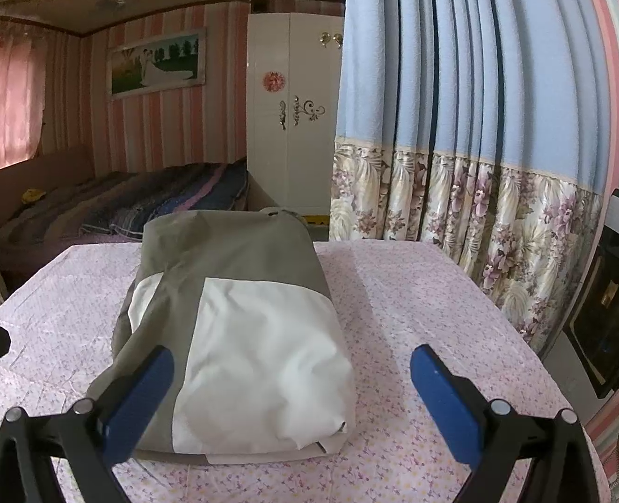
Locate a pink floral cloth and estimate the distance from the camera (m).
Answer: (407, 492), 0.17 meters
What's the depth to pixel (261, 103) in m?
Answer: about 2.36 meters
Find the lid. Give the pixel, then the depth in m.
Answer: not in frame
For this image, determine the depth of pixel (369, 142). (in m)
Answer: about 0.58 meters
